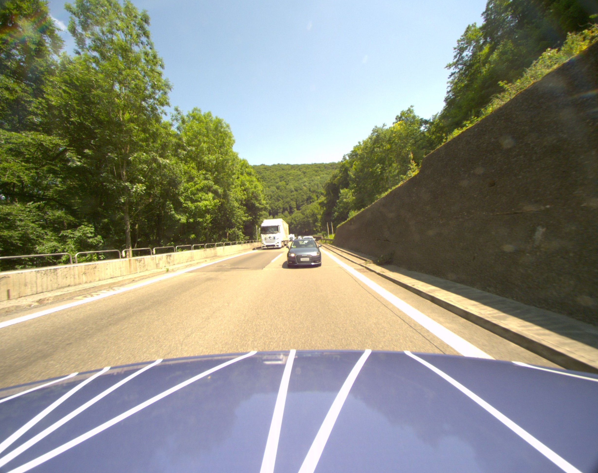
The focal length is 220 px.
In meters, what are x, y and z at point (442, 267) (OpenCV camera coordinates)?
(4.03, 0.89, 6.37)

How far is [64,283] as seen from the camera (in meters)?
6.83

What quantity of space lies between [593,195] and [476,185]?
8.46ft

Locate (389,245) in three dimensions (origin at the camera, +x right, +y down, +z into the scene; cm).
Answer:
(423, 45, 1053)

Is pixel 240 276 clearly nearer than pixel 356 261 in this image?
Yes

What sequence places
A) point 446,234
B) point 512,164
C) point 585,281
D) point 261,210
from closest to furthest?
point 585,281
point 512,164
point 446,234
point 261,210

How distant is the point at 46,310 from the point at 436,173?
12.4 m

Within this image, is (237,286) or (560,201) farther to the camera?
(237,286)

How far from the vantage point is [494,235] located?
5.01 metres

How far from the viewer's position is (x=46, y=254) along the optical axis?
35.3 feet

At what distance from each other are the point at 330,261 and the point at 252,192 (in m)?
29.7

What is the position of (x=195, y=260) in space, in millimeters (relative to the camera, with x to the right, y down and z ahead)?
(-7265, 1685, 15405)

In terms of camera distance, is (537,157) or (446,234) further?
(446,234)

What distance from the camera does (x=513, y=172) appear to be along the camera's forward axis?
16.3ft

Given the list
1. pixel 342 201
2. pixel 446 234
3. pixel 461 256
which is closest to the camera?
pixel 461 256

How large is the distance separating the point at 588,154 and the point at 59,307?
11.7m

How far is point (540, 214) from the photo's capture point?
4194 millimetres

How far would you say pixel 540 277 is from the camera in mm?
3869

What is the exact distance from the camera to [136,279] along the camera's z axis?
29.7ft

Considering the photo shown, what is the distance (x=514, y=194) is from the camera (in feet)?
15.7

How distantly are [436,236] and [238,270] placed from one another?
9.21 m

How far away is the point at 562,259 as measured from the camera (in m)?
3.66

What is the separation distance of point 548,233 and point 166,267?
14.4 meters
